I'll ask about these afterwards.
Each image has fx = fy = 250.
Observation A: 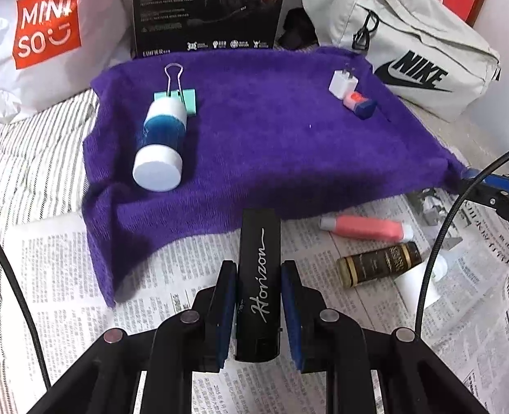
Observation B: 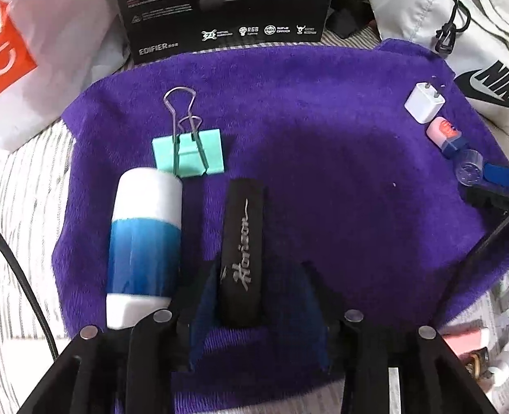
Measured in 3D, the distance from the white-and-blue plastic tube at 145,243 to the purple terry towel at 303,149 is 12 cm.
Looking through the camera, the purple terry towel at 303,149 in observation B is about 16 cm away.
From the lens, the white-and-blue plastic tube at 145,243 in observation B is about 10 cm away.
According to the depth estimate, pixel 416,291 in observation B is 13 cm from the camera.
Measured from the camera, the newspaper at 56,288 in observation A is 13 cm away.
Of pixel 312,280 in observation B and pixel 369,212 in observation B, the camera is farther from pixel 369,212 in observation B.
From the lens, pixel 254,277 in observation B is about 12 cm away.
